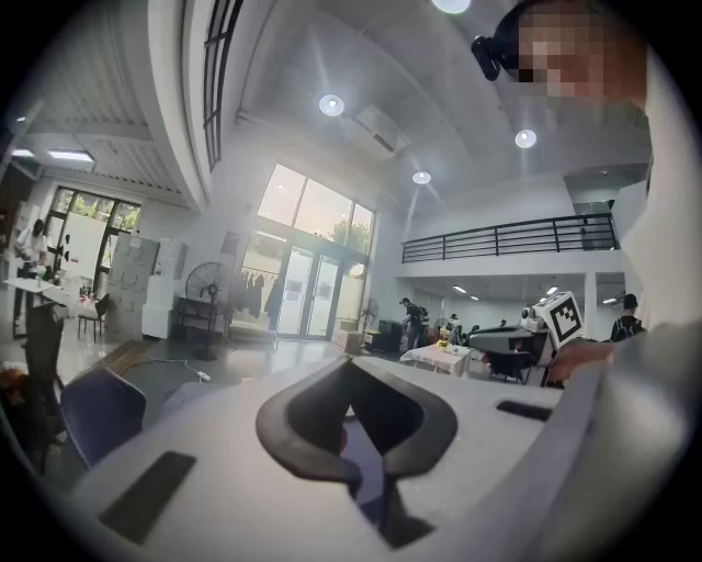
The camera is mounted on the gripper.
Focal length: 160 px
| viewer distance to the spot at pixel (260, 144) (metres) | 2.982 |
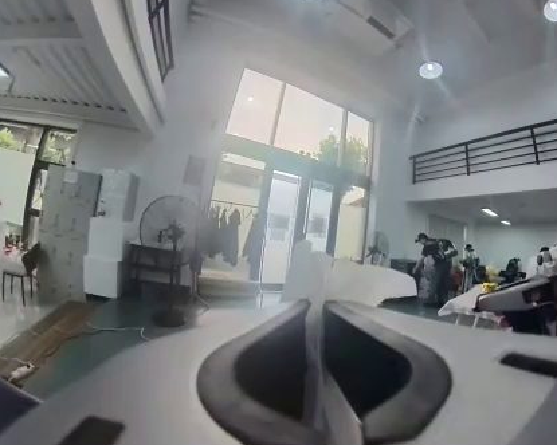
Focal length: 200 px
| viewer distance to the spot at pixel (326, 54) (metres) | 3.208 |
